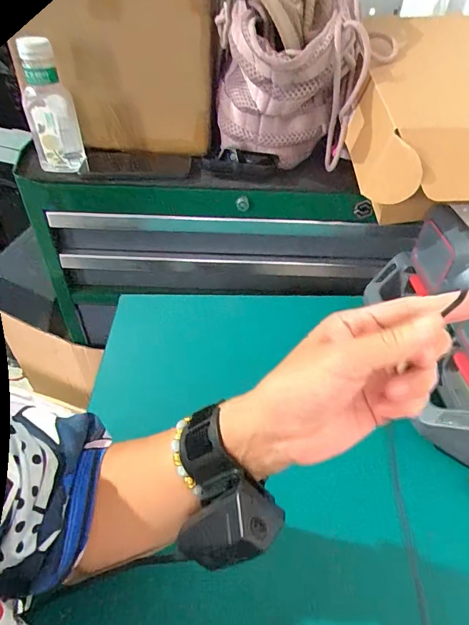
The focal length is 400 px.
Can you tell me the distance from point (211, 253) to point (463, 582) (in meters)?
0.51

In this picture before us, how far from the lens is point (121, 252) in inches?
25.72

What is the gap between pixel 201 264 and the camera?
26.63 inches

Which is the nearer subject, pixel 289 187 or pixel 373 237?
pixel 289 187

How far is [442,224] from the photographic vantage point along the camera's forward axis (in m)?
0.48

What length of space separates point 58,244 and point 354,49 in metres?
0.50

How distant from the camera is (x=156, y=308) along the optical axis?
24.23 inches

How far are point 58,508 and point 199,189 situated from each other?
436 mm

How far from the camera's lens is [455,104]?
0.55 meters

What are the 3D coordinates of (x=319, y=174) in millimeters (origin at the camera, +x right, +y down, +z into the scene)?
(139, -228, 661)

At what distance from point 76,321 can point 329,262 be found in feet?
1.55

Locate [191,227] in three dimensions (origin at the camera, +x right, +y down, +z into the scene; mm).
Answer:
(-65, -131, 617)

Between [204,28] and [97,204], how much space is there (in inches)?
10.99

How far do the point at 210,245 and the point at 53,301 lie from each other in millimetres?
728

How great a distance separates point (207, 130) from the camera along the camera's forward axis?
2.344 ft

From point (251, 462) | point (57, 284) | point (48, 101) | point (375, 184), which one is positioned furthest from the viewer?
point (57, 284)

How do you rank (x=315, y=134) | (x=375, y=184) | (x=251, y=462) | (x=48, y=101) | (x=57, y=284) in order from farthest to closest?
(x=57, y=284)
(x=315, y=134)
(x=48, y=101)
(x=375, y=184)
(x=251, y=462)

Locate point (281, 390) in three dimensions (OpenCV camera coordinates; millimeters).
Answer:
(26, 43, 223)

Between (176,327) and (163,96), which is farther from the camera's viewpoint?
(163,96)

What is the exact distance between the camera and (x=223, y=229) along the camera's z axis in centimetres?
62.2

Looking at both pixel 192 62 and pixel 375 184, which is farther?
pixel 192 62

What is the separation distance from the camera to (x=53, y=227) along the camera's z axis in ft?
2.03

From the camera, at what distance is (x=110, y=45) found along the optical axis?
60.1 centimetres
